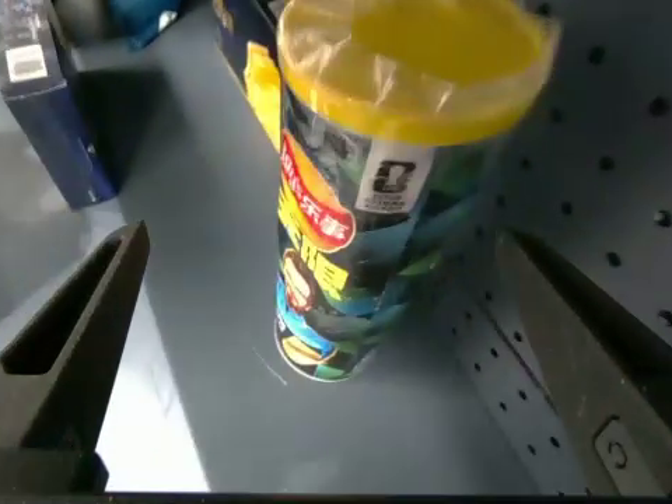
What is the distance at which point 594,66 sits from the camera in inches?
5.87

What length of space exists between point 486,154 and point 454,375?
181 millimetres

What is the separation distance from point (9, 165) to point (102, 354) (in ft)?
1.078

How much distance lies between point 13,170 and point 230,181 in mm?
169

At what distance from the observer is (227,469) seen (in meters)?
0.238

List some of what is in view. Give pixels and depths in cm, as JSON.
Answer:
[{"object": "can", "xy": [387, 210], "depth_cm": 13.0}]

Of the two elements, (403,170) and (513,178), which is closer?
(403,170)

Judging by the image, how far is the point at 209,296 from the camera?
0.285 metres

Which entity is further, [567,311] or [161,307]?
[161,307]

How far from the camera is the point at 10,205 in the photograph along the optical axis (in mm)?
311

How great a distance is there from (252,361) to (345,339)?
8.3cm

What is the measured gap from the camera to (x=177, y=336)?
0.272 metres

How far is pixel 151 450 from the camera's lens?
24.0 cm

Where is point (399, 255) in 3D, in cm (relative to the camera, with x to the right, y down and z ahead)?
(2.0, 0.1, 15.0)

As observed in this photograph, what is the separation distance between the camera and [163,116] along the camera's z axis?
1.184ft

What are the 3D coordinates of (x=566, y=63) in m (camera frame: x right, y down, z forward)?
(0.075, -0.062, 0.157)

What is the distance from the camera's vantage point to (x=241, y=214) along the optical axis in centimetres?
31.6

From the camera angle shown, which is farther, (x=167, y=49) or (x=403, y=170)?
(x=167, y=49)
